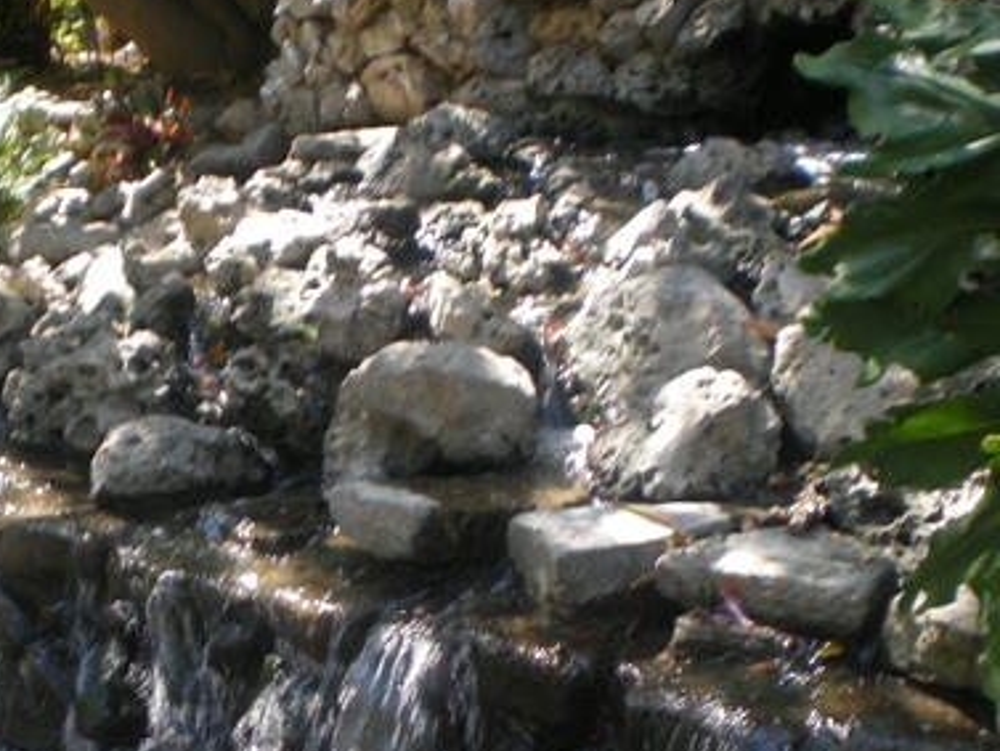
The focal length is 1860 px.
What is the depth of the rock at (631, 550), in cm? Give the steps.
Endpoints: (507, 549), (733, 525)
Real span ≈ 42.0 cm
Apparent span = √((733 − 507)² + (549 − 525)²) = 227 px
Depth = focal length × real span ÷ apparent span = 1860 × 42.0 ÷ 227 = 344.1 cm
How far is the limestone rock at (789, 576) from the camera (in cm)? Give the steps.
Endpoints: (662, 555), (890, 601)
Real span ≈ 40.6 cm
Apparent span = √((890 − 662)² + (601 − 555)²) = 233 px
Depth = focal length × real span ÷ apparent span = 1860 × 40.6 ÷ 233 = 324.1 cm
